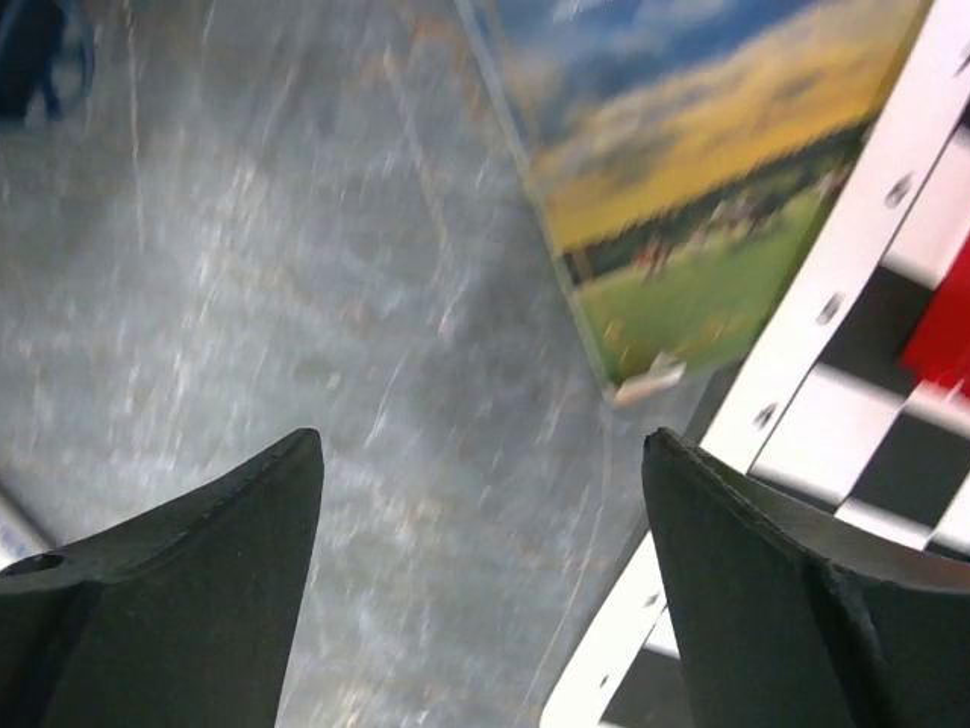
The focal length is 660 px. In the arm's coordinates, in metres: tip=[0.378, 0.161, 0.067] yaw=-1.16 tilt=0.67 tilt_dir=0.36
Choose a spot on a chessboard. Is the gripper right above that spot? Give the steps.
Chessboard: at (873, 446)
Where the gripper would land: (476, 379)
Gap right in the image: about 0.129 m
Gap up in the image: about -0.024 m
Image right, in the arm's axes = (cos(yaw), sin(yaw)) = (cos(-1.16), sin(-1.16)) = (0.399, -0.917)
Image up, in the arm's axes = (-sin(yaw), cos(yaw)) = (0.917, 0.399)
Move = gap right * image right + gap up * image up = 0.129 * (0.399, -0.917) + (-0.024) * (0.917, 0.399) = (0.029, -0.128) m
Target = tip + move = (0.378, 0.161) + (0.029, -0.128) = (0.407, 0.033) m
Distance to move = sqrt(0.029^2 + (-0.128)^2) = 0.131 m
Lined up (within 0.02 m)? 0.131 >= 0.02, so no
